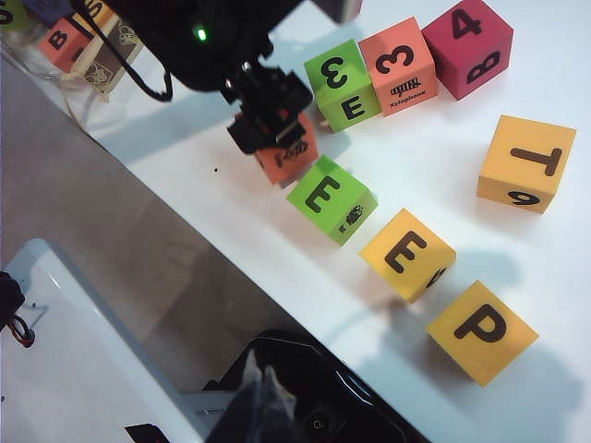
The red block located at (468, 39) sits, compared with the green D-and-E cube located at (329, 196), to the right in the photo.
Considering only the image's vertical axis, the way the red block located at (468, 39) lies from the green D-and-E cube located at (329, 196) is up.
